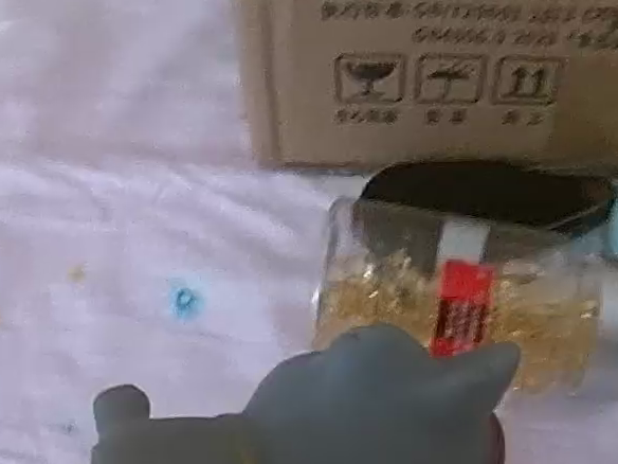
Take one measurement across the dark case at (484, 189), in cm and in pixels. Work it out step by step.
True size ≈ 7.5 cm
Endpoints: (379, 171), (607, 211)
Size in the image = √((607 − 379)² + (211 − 171)²) = 231 px
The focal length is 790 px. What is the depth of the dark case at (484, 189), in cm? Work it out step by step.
Distance = focal length × true size / size in the image = 790 × 7.5 / 231 = 25.6 cm
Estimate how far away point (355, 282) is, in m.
0.198
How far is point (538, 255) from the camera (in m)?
0.195
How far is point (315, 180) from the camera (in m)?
0.262
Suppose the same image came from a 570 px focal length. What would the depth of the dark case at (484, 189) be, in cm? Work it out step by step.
Distance = focal length × true size / size in the image = 570 × 7.5 / 231 = 18.5 cm
